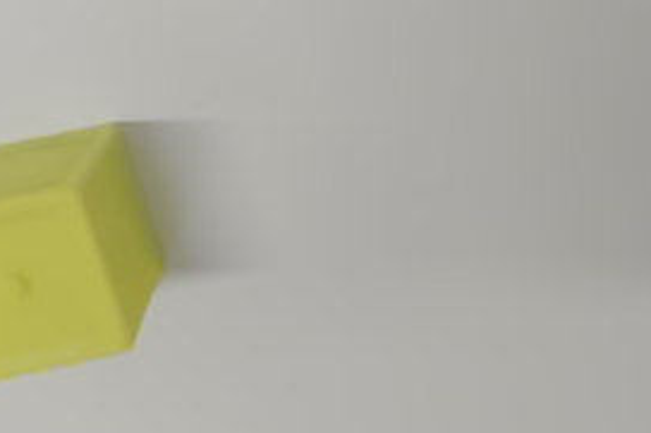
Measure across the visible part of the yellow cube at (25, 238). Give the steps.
Real size ~ 7.1 cm
Opposite edges: (3, 147), (57, 365)
Apparent size = sqrt((57 - 3)**2 + (365 - 147)**2) = 225 px
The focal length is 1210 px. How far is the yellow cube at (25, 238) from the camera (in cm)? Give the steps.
Distance = focal length * real size / apparent size = 1210 * 7.1 / 225 = 38.2 cm
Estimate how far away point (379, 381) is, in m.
0.418
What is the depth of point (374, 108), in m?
0.388
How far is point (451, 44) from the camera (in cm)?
38.2
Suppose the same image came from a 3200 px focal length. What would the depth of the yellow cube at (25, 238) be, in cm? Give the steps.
Distance = focal length * real size / apparent size = 3200 * 7.1 / 225 = 101.0 cm
